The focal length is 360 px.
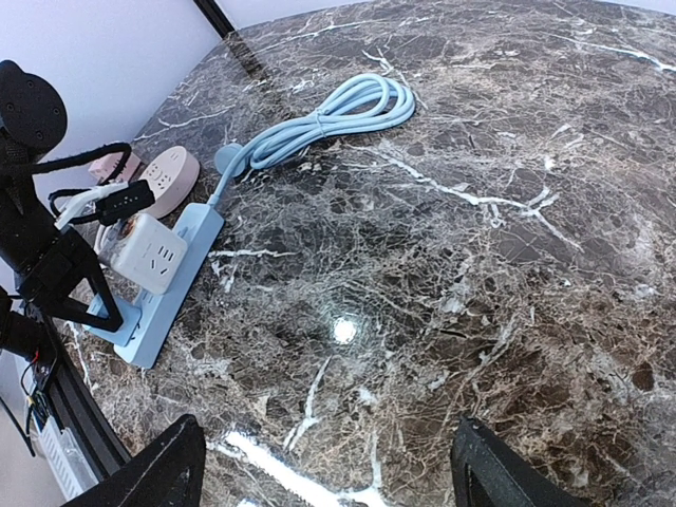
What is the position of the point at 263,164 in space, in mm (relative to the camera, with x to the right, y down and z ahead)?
(-67, -93, 363)

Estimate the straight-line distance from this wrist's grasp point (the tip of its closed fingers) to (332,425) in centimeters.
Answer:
13.8

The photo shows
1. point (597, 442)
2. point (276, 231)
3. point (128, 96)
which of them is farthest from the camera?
point (128, 96)

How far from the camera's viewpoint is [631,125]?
217 millimetres

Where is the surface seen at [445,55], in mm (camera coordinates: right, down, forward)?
(132, -224, 352)

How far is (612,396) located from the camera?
5.96 inches

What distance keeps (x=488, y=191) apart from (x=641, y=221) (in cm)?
12.0

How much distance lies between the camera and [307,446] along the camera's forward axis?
0.711 feet

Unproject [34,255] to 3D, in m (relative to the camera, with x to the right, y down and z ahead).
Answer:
(-0.223, 0.001, 0.213)

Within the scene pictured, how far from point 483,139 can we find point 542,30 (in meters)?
0.20

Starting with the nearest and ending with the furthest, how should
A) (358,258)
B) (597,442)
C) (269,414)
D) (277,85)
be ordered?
1. (597,442)
2. (269,414)
3. (358,258)
4. (277,85)

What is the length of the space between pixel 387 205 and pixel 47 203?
651 mm

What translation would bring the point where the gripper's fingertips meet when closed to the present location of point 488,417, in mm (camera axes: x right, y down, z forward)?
(92, 42, 87)

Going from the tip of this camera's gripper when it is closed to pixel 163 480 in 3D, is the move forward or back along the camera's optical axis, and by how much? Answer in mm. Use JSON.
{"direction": "back", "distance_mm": 27}

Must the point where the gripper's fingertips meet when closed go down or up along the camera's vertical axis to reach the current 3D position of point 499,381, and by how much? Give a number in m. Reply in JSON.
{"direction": "down", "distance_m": 0.023}

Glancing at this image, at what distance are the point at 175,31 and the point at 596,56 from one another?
81.5cm

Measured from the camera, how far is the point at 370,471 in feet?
0.63

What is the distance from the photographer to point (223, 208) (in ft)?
1.23

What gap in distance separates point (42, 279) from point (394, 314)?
0.26 meters

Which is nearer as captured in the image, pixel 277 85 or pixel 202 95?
pixel 277 85

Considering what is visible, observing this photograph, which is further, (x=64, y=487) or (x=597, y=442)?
(x=64, y=487)

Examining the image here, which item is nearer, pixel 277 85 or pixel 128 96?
pixel 277 85

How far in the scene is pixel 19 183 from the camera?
18.6cm

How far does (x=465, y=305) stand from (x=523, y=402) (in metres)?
0.07

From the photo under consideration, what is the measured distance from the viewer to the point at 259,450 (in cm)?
22.8

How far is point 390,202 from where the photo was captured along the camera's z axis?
0.29 meters

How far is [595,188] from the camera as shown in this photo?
0.21 meters
